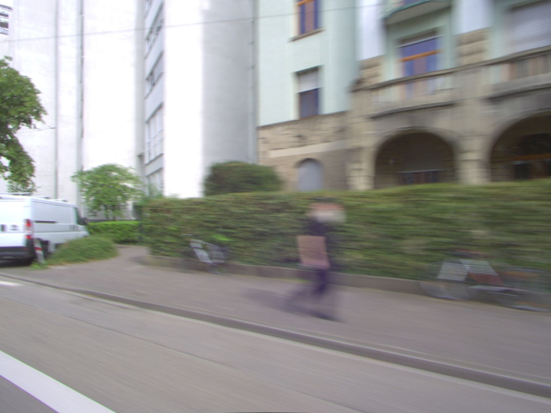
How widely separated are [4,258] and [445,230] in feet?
43.2

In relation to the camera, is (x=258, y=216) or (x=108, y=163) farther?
(x=108, y=163)

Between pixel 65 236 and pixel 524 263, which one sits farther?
pixel 65 236

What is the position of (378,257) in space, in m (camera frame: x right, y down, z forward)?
(1.99, 0.95, 6.59)

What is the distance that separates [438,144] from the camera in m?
11.0

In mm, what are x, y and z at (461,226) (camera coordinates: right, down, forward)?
(3161, 339, 5851)

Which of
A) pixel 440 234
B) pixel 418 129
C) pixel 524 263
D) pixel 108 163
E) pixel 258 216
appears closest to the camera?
pixel 524 263

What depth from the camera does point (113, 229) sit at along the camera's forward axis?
1876 cm

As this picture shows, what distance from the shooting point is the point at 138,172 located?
25.0 m

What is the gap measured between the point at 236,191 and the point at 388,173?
5.44 meters

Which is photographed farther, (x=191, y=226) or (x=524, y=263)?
(x=191, y=226)

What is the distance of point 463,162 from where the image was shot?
928 cm

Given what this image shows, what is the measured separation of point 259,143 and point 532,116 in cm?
986

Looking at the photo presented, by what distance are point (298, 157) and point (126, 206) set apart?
12.5 metres

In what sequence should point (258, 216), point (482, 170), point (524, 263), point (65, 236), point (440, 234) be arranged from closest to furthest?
point (524, 263) → point (440, 234) → point (258, 216) → point (482, 170) → point (65, 236)

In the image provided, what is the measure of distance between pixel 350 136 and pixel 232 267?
18.6ft

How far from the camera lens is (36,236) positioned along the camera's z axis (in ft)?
32.9

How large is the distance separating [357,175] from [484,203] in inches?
213

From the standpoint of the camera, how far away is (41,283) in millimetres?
8089

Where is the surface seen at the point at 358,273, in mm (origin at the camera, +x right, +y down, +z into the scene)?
(1637, 1279, 6699)

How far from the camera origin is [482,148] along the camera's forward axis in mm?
9081

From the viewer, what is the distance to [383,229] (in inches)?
255

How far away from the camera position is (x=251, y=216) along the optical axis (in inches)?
321
